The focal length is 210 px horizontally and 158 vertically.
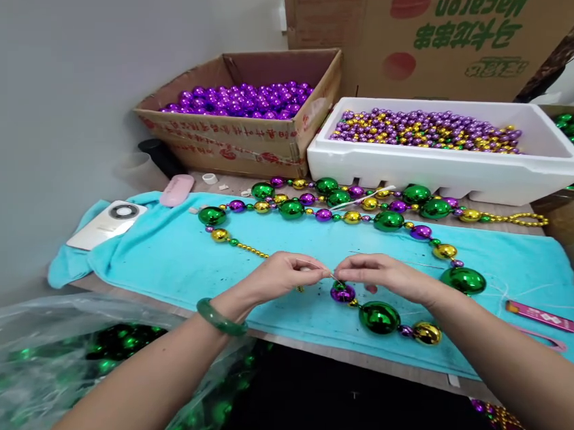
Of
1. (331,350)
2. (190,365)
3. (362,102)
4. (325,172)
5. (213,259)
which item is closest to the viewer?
(190,365)

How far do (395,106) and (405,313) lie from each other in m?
0.67

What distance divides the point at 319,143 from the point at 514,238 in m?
0.47

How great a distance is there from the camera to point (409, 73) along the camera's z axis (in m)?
0.64

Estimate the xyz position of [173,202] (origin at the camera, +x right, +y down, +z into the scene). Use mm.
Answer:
(-277, -41, 549)

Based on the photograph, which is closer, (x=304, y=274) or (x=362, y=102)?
(x=304, y=274)

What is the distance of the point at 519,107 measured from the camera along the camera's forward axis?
1.660ft

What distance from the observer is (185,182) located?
1.988ft

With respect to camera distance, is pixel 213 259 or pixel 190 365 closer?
pixel 190 365

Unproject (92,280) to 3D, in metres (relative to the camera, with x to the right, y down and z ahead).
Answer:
(-0.390, 0.175, 0.449)

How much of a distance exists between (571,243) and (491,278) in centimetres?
19.0

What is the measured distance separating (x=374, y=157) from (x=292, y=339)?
1.554 feet

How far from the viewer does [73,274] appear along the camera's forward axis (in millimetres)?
462

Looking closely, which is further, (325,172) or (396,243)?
(325,172)

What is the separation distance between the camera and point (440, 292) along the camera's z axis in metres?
0.22

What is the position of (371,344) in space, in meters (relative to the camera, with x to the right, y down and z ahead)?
(0.126, 0.256, 0.300)

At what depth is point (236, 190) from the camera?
23.30 inches

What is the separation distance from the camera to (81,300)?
0.36 meters

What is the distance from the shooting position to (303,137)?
46.1 centimetres

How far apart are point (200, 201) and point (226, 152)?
17.0 cm

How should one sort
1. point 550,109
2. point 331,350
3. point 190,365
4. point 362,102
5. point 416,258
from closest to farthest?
1. point 190,365
2. point 331,350
3. point 416,258
4. point 362,102
5. point 550,109

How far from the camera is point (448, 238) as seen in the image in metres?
0.41

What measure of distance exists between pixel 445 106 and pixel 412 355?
2.464 ft
